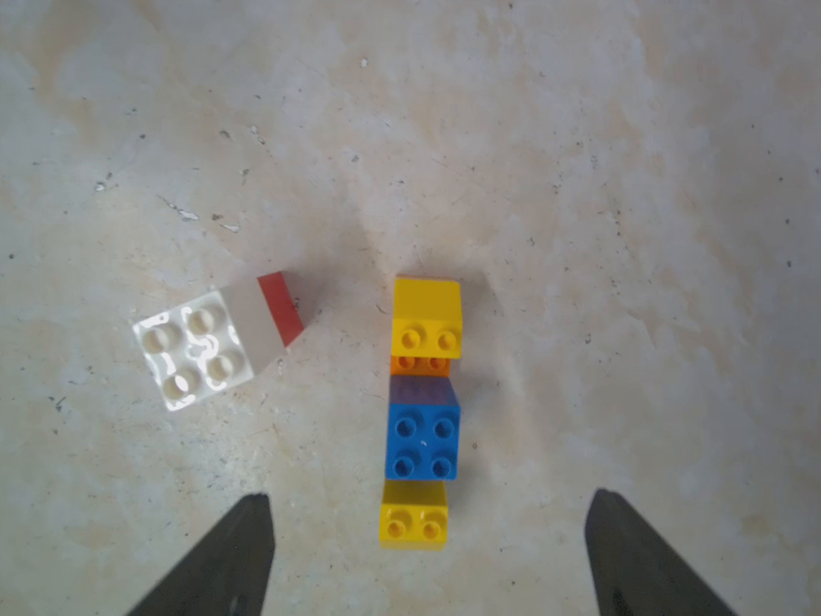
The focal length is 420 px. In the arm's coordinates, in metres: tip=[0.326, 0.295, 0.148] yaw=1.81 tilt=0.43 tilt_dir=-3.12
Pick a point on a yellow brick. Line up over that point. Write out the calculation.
Yellow brick: pixel (427, 309)
Spot straight below the gripper: (413, 353)
Error right in the image ≈ 0.005 m
Error up in the image ≈ 0.025 m
Image right, in the arm's axes = (cos(yaw), sin(yaw)) = (cos(1.81), sin(1.81)) = (-0.237, 0.972)
Image up, in the arm's axes = (-sin(yaw), cos(yaw)) = (-0.972, -0.237)
Move = error right × image right + error up × image up = 0.005 × (-0.237, 0.972) + 0.025 × (-0.972, -0.237) = (-0.025, -0.001) m
Goal = tip + move = (0.326, 0.295) + (-0.025, -0.001) = (0.301, 0.294) m
Length of the move = √((-0.025)² + (-0.001)²) = 0.025 m
Lined up before moving (within 0.02 m)? 0.025 ≥ 0.02, so no
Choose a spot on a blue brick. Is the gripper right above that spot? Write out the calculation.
Blue brick: pixel (423, 403)
Spot straight below the gripper: (413, 353)
Error right in the image ≈ 0.003 m
Error up in the image ≈ -0.012 m
Image right, in the arm's axes = (cos(yaw), sin(yaw)) = (cos(1.81), sin(1.81)) = (-0.237, 0.972)
Image up, in the arm's axes = (-sin(yaw), cos(yaw)) = (-0.972, -0.237)
Move = error right × image right + error up × image up = 0.003 × (-0.237, 0.972) + (-0.012) × (-0.972, -0.237) = (0.011, 0.006) m
Goal = tip + move = (0.326, 0.295) + (0.011, 0.006) = (0.337, 0.301) m
Length of the move = √(0.011² + 0.006²) = 0.013 m
Lined up (within 0.02 m)? 0.013 < 0.02, so yes
